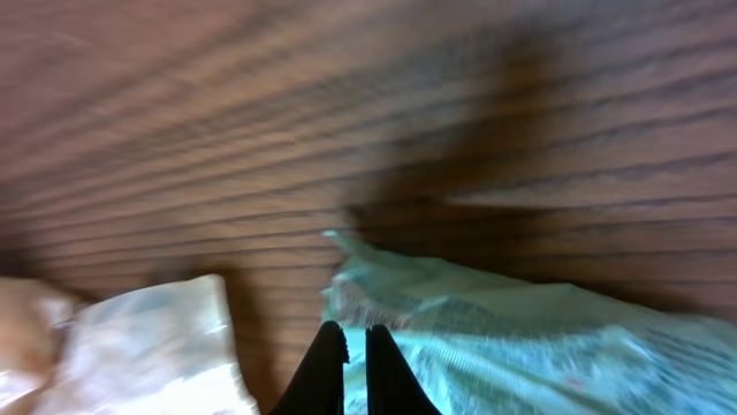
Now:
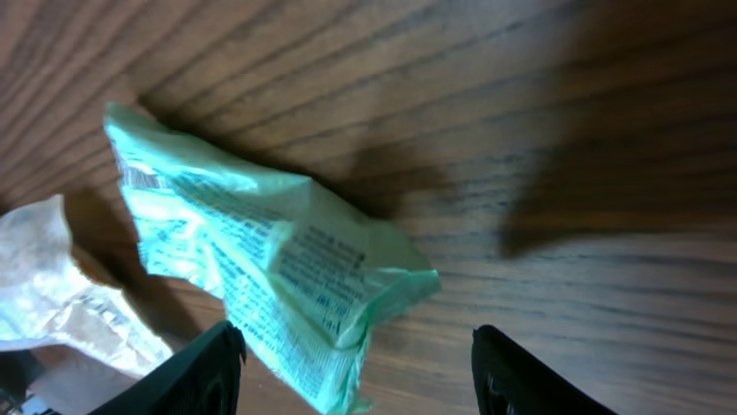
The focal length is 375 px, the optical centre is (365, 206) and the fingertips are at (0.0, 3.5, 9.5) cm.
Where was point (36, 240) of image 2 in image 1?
[178, 336]
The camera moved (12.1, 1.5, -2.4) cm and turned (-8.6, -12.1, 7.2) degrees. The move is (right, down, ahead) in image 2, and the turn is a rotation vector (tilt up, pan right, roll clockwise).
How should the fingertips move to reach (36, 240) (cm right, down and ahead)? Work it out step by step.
Same point in image 1: (178, 336)
Lens distortion: small
Corrected for the turn = (178, 336) rotated by (8.6, 12.1, -7.2) degrees = (286, 284)
Shift in x = 286 − 36 = 250 px
Pixels from centre = 286 − 365 = -79 px
Depth = (focal length × move right − pixels from centre × move ahead) ÷ shift = (375 × 12.1 − (-79) × (-2.4)) ÷ 250 = (4537.5 − 189.6) ÷ 250 = 4347.9 ÷ 250 = 17.4 cm
Right of the camera ≈ -15.5 cm
Down from the camera ≈ 1.6 cm
Offset = (right, down, depth) − fingertips = (-15.5, 1.6, 17.4) − (0.0, 3.5, 9.5) = (-15.5, -1.9, 7.9) cm
Between the fingers? no
